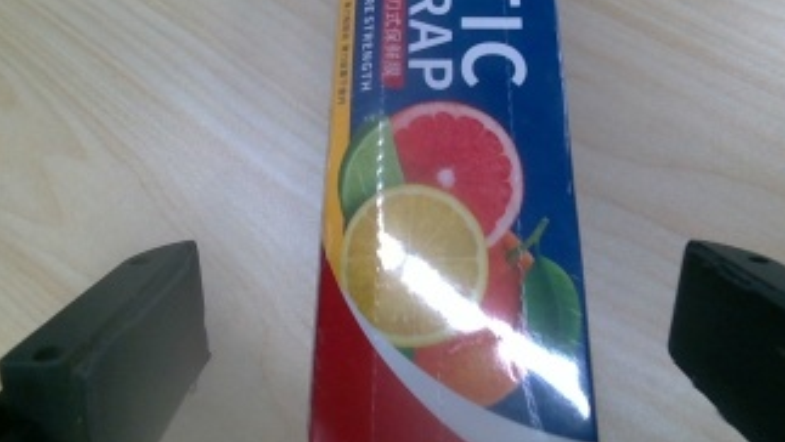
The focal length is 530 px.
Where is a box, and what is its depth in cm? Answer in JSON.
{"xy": [455, 414], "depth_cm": 9.3}
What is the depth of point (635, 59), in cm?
16.9
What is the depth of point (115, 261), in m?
0.166
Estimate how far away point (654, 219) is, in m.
0.153
